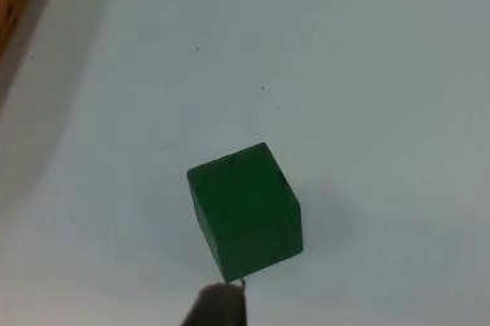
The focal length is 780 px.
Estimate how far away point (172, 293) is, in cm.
43.4
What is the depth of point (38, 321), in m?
0.428
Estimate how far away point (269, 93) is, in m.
0.525
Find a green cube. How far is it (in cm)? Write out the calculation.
Position in the image: (248, 208)
Edge pixels: (225, 157), (270, 264)
Size in pixels = √((270 − 225)² + (264 − 157)²) = 116 px
Actual size ≈ 6.5 cm
Distance from the camera = focal length × actual size ÷ size in pixels = 780 × 6.5 ÷ 116 = 43.7 cm
